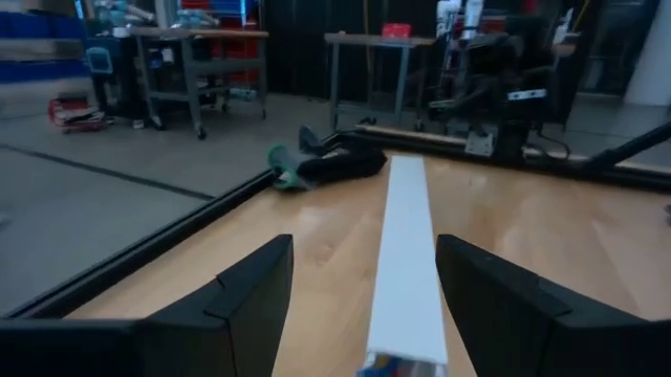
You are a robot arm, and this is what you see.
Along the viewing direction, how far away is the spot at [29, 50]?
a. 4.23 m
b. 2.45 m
a. 4.23 m
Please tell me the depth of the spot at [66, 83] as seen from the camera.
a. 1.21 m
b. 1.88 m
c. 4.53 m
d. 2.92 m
c. 4.53 m
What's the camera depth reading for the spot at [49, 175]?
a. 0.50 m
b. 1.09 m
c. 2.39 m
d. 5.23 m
c. 2.39 m
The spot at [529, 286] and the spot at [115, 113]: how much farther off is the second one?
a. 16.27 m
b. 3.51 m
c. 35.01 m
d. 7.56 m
b. 3.51 m
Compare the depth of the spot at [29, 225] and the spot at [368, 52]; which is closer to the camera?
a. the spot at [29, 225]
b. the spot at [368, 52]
a. the spot at [29, 225]
